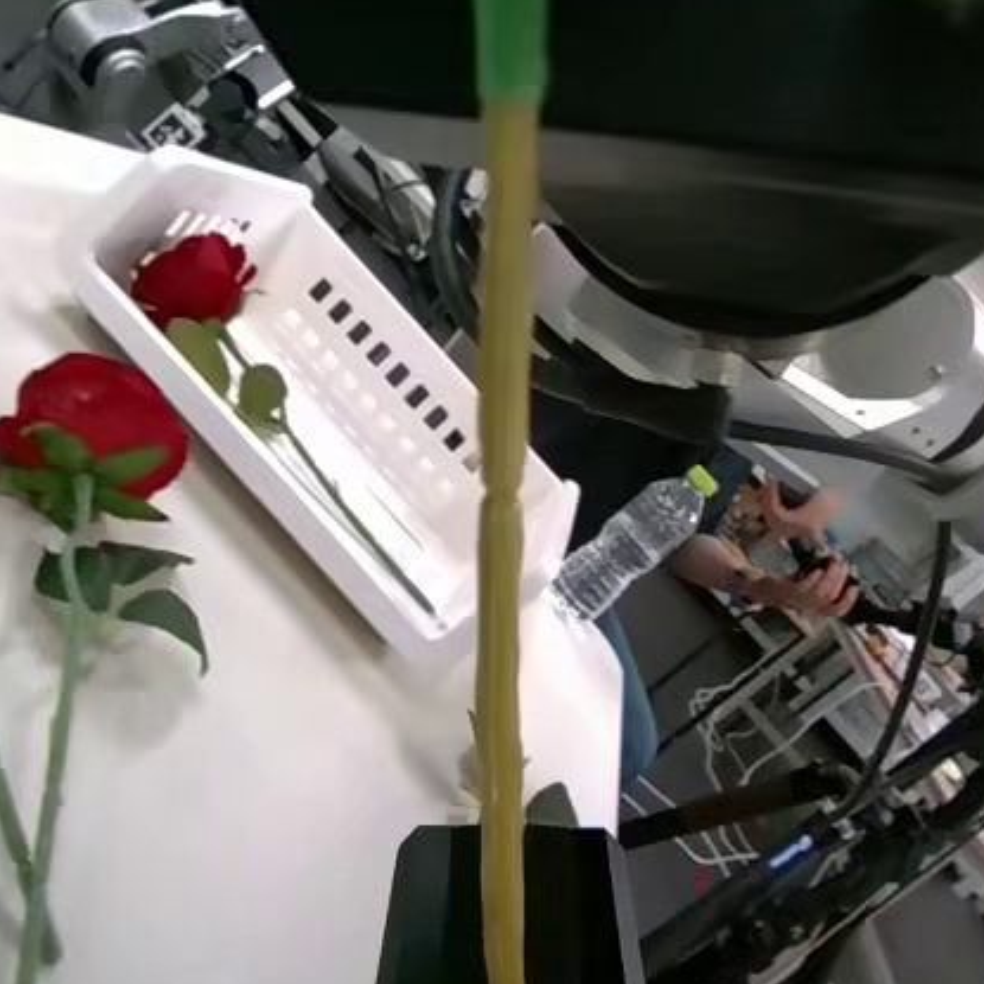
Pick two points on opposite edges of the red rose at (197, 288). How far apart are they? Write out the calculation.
Actual span ≈ 5.4 cm
Endpoints: (173, 248), (216, 319)
Span in the image = √((216 - 173)² + (319 - 248)²) = 83 px
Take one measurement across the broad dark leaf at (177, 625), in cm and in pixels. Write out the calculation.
Actual span ≈ 3.7 cm
Endpoints: (135, 596), (205, 645)
Span in the image = √((205 - 135)² + (645 - 596)²) = 85 px
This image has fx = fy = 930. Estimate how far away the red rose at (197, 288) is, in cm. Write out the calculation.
Distance = focal length · actual span / span in the image = 930 · 5.4 / 83 = 60.5 cm
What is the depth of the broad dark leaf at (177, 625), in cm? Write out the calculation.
Distance = focal length · actual span / span in the image = 930 · 3.7 / 85 = 40.5 cm
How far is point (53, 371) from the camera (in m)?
0.432
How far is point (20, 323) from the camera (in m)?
0.536
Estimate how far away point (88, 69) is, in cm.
186.7
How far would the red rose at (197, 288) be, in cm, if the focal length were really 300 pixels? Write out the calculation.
Distance = focal length · actual span / span in the image = 300 · 5.4 / 83 = 19.5 cm
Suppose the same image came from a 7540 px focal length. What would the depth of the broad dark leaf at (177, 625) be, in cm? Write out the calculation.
Distance = focal length · actual span / span in the image = 7540 · 3.7 / 85 = 328.2 cm
